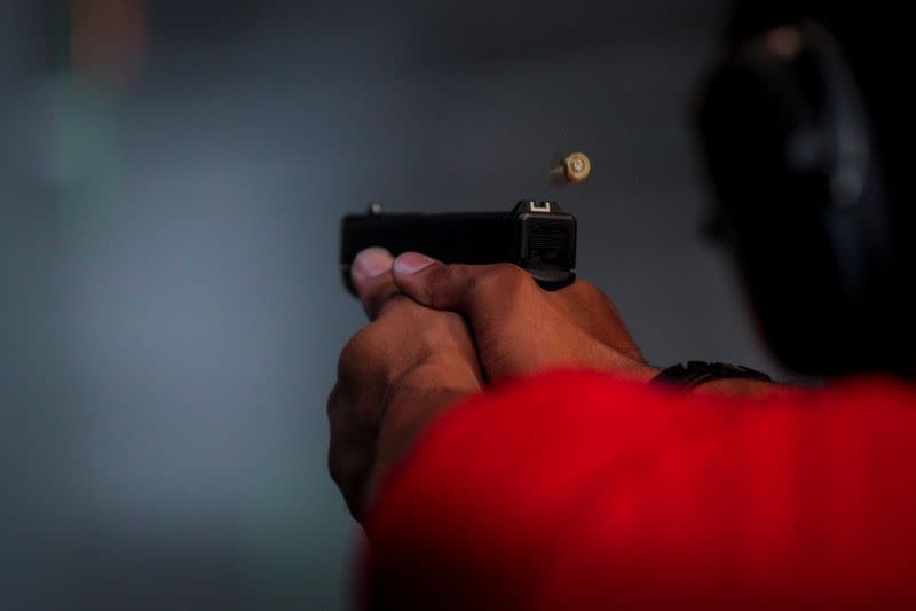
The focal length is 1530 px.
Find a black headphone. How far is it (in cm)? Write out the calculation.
Position in the image: (804, 198)
Edges: (759, 30), (852, 370)
Apparent size = √((852 − 759)² + (370 − 30)²) = 352 px
Real size ≈ 10.9 cm
Distance = focal length × real size ÷ apparent size = 1530 × 10.9 ÷ 352 = 47.4 cm
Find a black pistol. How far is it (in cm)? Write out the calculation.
Position in the image: (473, 240)
Edges: (342, 233), (574, 242)
Apparent size = √((574 − 342)² + (242 − 233)²) = 232 px
Real size ≈ 10.8 cm
Distance = focal length × real size ÷ apparent size = 1530 × 10.8 ÷ 232 = 71.2 cm
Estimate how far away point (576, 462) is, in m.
0.426
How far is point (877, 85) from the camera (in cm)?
46.5
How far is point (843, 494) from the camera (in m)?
0.407
